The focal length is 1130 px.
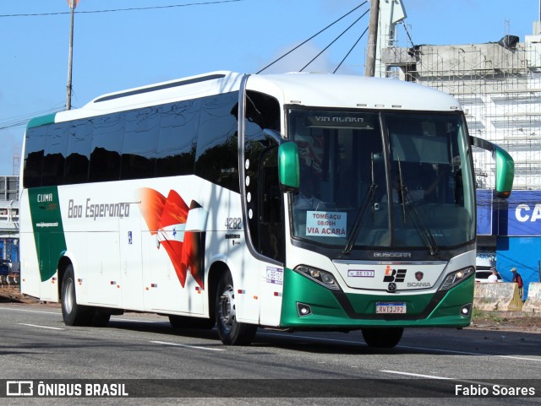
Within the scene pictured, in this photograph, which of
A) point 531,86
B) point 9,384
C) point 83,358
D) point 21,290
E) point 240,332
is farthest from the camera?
point 531,86

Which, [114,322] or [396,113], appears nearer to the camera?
[396,113]

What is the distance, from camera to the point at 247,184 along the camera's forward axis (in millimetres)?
15516

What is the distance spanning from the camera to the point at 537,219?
55.8m

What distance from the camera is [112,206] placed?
2027 centimetres

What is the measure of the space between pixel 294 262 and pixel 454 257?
2.21 metres

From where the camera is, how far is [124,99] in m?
20.7

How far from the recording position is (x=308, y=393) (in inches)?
386

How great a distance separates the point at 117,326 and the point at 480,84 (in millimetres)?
47512

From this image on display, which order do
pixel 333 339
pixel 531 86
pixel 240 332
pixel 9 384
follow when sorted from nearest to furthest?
pixel 9 384, pixel 240 332, pixel 333 339, pixel 531 86

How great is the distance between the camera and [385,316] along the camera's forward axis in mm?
14648

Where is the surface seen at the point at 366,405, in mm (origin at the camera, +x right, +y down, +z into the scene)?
(766, 1621, 9023)

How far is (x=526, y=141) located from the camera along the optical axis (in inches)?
2584

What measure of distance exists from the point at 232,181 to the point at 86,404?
7.15 meters

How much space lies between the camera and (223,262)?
646 inches

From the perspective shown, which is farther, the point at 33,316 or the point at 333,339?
the point at 33,316

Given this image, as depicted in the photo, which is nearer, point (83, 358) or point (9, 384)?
point (9, 384)

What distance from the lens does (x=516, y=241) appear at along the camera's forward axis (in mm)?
56281

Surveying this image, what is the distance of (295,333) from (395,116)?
7439mm

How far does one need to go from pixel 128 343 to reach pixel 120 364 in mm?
3920

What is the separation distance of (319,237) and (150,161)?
5375mm

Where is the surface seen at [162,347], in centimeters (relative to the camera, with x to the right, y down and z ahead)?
(-147, 197, 1541)

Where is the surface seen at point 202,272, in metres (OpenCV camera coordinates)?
(-1.03, 1.05, 17.12)
